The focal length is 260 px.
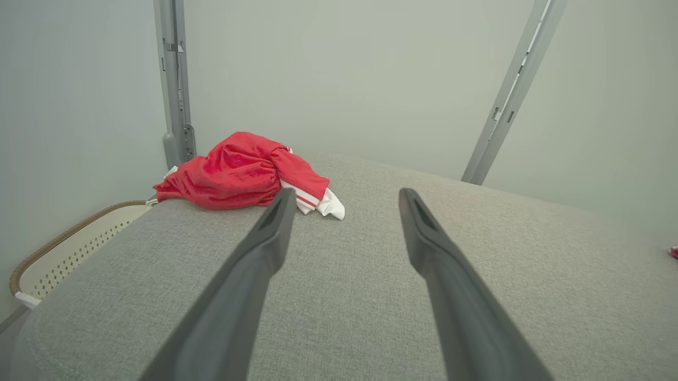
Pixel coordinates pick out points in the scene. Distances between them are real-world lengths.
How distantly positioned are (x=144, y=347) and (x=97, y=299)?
70 millimetres

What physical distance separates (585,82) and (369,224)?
809 mm

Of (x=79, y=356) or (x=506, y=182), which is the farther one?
(x=506, y=182)

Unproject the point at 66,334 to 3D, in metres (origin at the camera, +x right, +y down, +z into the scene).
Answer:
(-0.224, 0.126, 0.198)

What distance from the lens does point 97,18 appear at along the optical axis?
1.588ft

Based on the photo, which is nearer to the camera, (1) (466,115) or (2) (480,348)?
(2) (480,348)

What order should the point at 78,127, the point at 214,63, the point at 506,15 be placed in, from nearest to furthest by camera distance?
1. the point at 78,127
2. the point at 506,15
3. the point at 214,63

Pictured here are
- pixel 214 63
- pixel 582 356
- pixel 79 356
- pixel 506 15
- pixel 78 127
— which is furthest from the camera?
pixel 214 63

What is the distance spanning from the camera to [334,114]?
82.5cm

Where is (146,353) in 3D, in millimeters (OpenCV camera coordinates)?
(-151, 135, 195)

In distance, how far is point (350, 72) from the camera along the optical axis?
30.15 inches

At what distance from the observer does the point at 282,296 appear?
246 mm

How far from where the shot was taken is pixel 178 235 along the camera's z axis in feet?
0.957

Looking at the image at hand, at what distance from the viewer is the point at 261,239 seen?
0.077 m

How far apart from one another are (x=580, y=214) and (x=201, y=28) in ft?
3.540

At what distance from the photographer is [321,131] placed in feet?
2.810

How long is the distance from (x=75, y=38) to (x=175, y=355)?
676 mm

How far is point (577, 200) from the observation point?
0.839 meters

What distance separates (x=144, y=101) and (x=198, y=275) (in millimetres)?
626

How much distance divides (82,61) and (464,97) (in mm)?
912

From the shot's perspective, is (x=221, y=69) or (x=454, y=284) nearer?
(x=454, y=284)

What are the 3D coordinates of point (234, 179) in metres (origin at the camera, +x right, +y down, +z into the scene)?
(-0.126, -0.004, 0.314)

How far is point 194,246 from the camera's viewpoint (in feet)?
0.916
